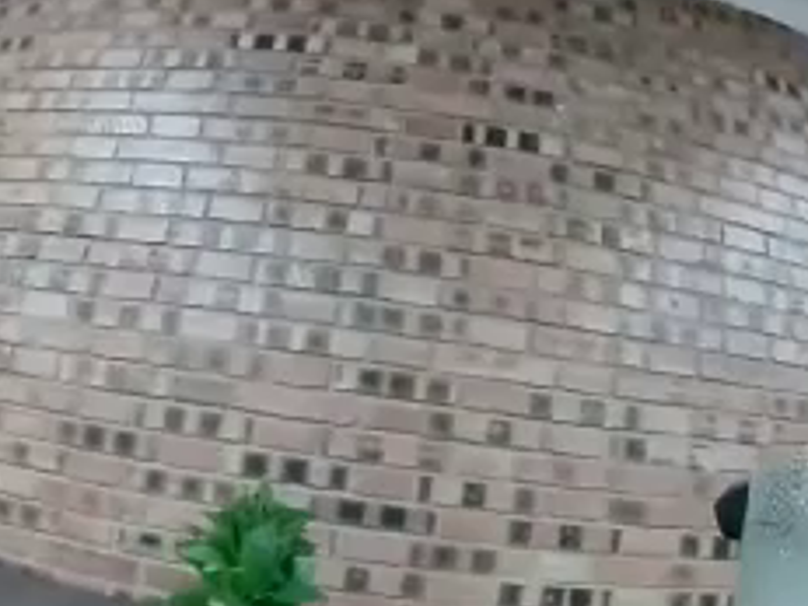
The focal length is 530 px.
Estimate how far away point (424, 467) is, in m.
0.94
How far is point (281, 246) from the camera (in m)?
0.99
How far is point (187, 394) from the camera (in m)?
0.96
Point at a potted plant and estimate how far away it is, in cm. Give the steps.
Location: (250, 555)
Endpoints: (190, 586), (311, 562)
Apparent span = sqrt((311 - 190)^2 + (586 - 562)^2) = 123 px
Real span: about 15.9 cm
Distance from the camera = focal length * real span / apparent span = 530 * 15.9 / 123 = 68.5 cm
